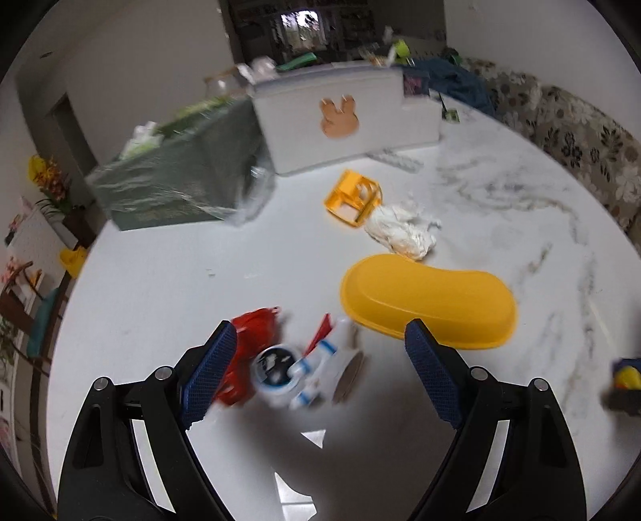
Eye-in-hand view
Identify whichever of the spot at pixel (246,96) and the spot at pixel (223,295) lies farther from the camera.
the spot at pixel (246,96)

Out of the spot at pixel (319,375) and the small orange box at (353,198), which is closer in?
the spot at pixel (319,375)

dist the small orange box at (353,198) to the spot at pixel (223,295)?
approximately 12.8 centimeters

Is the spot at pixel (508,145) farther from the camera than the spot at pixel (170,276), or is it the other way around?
the spot at pixel (508,145)

